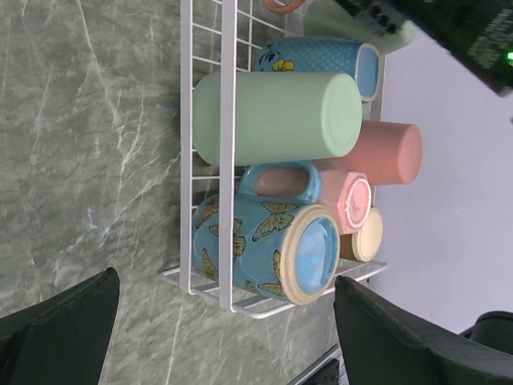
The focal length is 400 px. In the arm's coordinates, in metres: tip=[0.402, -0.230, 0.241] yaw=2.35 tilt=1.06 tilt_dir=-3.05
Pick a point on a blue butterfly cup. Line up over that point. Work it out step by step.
Blue butterfly cup: at (253, 238)
Where the gripper would land: (14, 228)
Gap right in the picture: about 0.132 m
Gap up in the picture: about -0.008 m
Picture right, in the arm's axes = (cos(yaw), sin(yaw)) = (cos(2.35), sin(2.35)) = (-0.703, 0.711)
Picture up, in the arm's axes = (-sin(yaw), cos(yaw)) = (-0.711, -0.703)
Move = gap right * picture right + gap up * picture up = 0.132 * (-0.703, 0.711) + (-0.008) * (-0.711, -0.703) = (-0.087, 0.099) m
Target = tip + move = (0.402, -0.230) + (-0.087, 0.099) = (0.315, -0.131) m
Distance to move = sqrt((-0.087)^2 + 0.099^2) = 0.132 m
Lined up already (within 0.02 m)? 0.132 >= 0.02, so no
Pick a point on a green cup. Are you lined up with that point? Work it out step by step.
Green cup: at (273, 117)
Where the gripper would land: (14, 228)
Gap right in the picture: about 0.137 m
Gap up in the picture: about 0.084 m
Picture right, in the arm's axes = (cos(yaw), sin(yaw)) = (cos(2.35), sin(2.35)) = (-0.703, 0.711)
Picture up, in the arm's axes = (-sin(yaw), cos(yaw)) = (-0.711, -0.703)
Move = gap right * picture right + gap up * picture up = 0.137 * (-0.703, 0.711) + 0.084 * (-0.711, -0.703) = (-0.156, 0.038) m
Target = tip + move = (0.402, -0.230) + (-0.156, 0.038) = (0.246, -0.192) m
Distance to move = sqrt((-0.156)^2 + 0.038^2) = 0.161 m
Lined up (within 0.02 m)? 0.161 >= 0.02, so no
